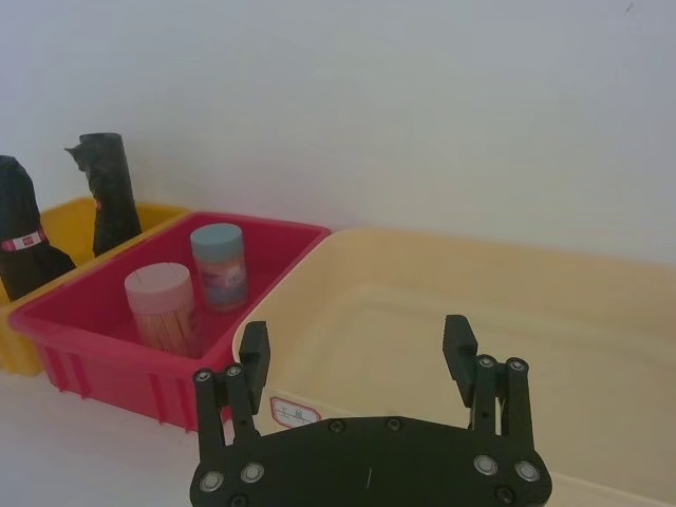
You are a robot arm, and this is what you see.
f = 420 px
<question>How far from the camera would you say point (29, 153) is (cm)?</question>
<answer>~56.8 centimeters.</answer>
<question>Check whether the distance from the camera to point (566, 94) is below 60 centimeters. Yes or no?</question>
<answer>Yes.</answer>
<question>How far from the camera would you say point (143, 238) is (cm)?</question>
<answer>~42.7 centimeters.</answer>
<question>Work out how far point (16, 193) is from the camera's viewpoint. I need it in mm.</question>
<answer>~347 millimeters.</answer>
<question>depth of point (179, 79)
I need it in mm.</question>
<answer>~447 millimeters.</answer>
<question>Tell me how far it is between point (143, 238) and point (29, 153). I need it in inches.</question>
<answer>~11.5 inches.</answer>
